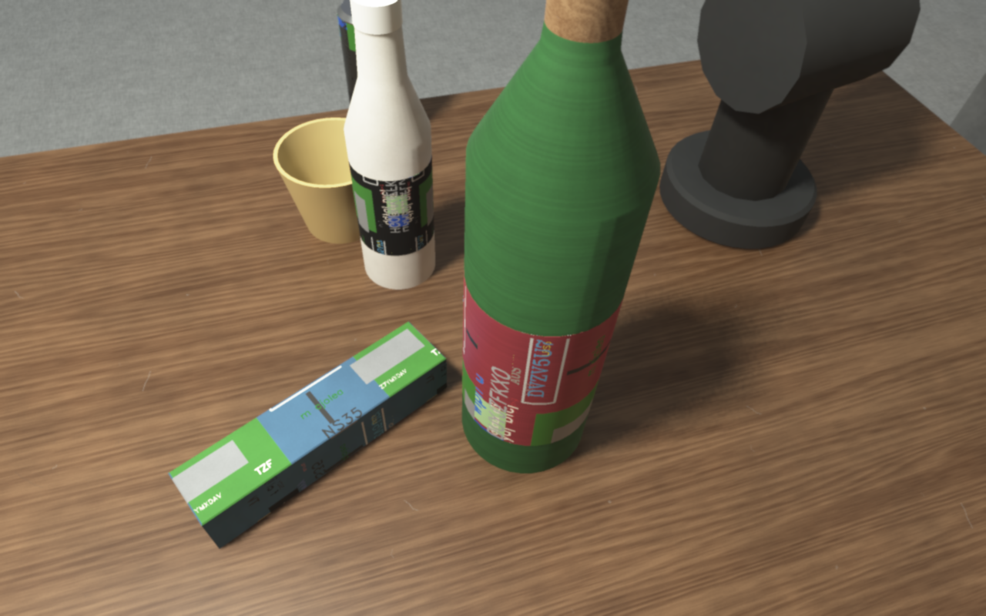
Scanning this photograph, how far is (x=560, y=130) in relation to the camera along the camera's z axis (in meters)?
0.26

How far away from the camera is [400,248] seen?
0.52 m

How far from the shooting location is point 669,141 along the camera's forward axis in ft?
2.29

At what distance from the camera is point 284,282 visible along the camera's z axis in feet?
1.81

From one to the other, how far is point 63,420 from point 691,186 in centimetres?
52.9

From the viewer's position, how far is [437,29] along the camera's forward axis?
7.284 feet

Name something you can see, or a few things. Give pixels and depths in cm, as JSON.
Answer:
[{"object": "bottle", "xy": [551, 236], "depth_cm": 28.1}, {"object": "cup", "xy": [320, 165], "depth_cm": 59.3}]

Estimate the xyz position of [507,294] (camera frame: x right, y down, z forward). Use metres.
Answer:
(0.007, -0.006, 0.318)

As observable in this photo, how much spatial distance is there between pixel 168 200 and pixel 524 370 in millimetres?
421

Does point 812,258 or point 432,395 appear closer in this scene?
point 432,395

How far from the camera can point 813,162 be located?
68.5cm

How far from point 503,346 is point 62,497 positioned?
310 millimetres

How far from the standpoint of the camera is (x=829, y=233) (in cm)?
61.9

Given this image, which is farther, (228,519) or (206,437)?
(206,437)

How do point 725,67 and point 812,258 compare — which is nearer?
point 725,67

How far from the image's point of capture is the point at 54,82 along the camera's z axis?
1937 millimetres

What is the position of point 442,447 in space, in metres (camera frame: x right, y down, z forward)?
(-0.035, 0.097, 0.463)

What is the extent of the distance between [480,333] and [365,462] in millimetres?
154
